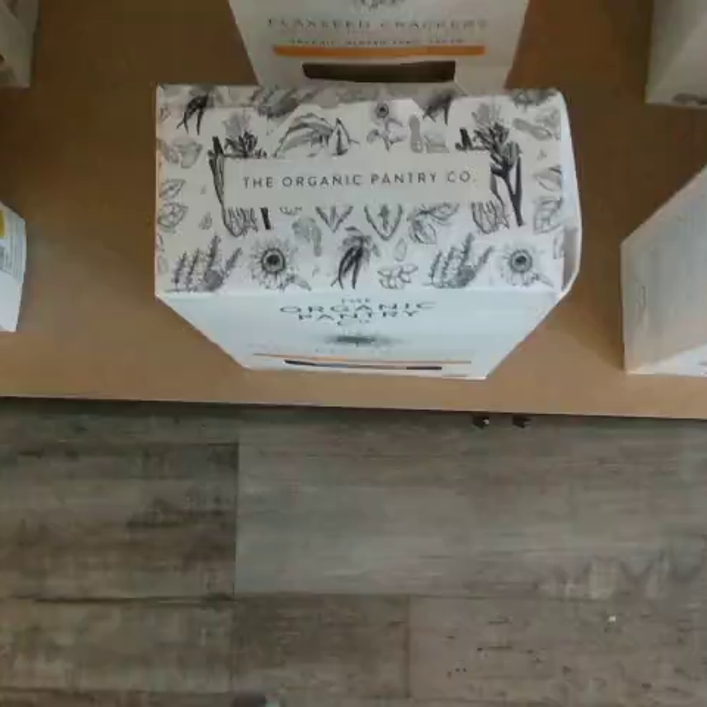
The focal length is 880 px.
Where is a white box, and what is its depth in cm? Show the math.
Pixel: (371, 229)
Edges: (157, 226), (580, 236)
Size in pixels = sqrt((580 - 157)^2 + (236 - 226)^2) = 423 px
True size ≈ 12.2 cm
Depth = focal length * true size / size in pixels = 880 * 12.2 / 423 = 25.4 cm
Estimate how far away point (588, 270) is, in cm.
43.6
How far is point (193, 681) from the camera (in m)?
0.488
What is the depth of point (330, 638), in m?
0.488
